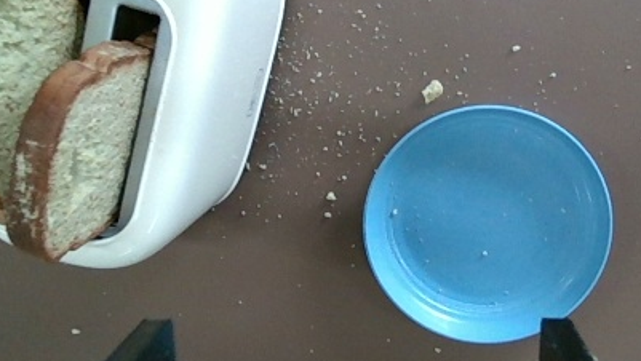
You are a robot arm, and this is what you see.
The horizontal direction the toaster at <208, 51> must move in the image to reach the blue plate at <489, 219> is right.
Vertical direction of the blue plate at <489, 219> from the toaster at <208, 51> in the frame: down
